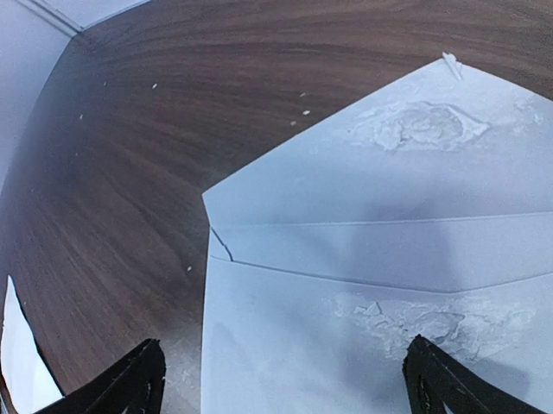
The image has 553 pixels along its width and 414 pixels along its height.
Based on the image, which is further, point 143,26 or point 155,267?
point 143,26

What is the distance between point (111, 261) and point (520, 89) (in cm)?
26.1

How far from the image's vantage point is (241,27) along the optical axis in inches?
7.22

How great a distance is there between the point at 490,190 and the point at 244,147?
0.118 m

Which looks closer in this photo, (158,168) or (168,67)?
(158,168)

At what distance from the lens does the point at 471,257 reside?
0.092 metres

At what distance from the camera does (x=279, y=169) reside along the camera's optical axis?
13.8cm

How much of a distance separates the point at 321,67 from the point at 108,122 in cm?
20.1

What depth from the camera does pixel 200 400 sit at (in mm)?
125

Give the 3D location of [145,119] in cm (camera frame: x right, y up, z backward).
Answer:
(-10.3, 6.6, -20.2)

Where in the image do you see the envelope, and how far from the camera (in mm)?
[371,259], 109 mm

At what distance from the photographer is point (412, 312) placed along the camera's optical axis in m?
0.097

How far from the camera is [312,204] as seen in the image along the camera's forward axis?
127 millimetres

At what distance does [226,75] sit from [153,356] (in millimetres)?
162

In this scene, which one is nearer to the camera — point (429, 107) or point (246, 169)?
point (429, 107)

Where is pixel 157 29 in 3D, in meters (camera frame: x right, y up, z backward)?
(-0.125, 0.179, -0.244)

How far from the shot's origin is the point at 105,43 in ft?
1.023

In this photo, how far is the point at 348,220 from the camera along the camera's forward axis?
4.63 inches
